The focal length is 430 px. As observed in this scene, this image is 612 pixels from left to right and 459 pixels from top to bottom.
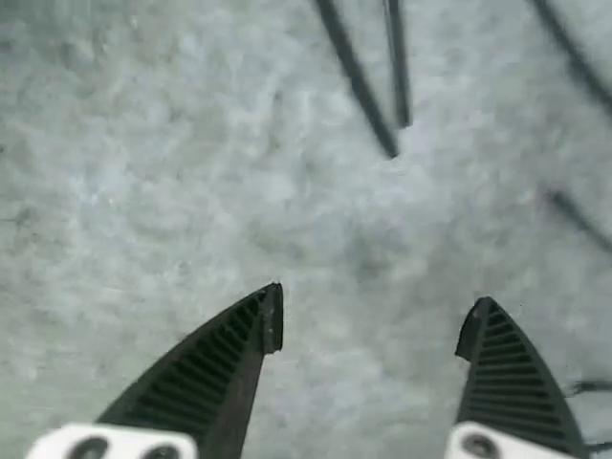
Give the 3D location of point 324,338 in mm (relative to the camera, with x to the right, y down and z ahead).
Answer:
(4, 46, 181)

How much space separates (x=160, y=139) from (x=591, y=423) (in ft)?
0.764

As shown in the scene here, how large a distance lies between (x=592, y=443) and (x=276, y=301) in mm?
193

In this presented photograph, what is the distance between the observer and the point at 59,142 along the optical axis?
0.150 metres

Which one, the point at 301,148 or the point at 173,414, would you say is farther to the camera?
the point at 301,148

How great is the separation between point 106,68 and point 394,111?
0.329 feet

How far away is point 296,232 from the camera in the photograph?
0.167 metres

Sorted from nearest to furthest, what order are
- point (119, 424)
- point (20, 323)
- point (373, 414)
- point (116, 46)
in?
point (119, 424) → point (116, 46) → point (20, 323) → point (373, 414)

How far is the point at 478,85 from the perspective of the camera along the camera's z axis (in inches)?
6.26

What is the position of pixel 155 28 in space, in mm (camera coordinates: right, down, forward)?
(-53, -67, 143)

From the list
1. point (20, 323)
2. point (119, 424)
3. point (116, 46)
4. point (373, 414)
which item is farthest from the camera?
point (373, 414)

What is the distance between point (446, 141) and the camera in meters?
0.163

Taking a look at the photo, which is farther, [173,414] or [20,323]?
[20,323]

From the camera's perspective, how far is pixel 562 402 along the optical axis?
3.44 inches

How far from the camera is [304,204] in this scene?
0.539 ft

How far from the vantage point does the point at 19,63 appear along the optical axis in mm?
142

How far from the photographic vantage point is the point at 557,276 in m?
0.184

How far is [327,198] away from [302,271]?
31mm

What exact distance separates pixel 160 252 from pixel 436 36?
0.128m

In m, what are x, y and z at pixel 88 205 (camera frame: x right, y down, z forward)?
(-0.082, -0.009, 0.157)

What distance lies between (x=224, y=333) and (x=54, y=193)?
96 mm

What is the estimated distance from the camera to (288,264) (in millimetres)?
171

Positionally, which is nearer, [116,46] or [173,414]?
[173,414]
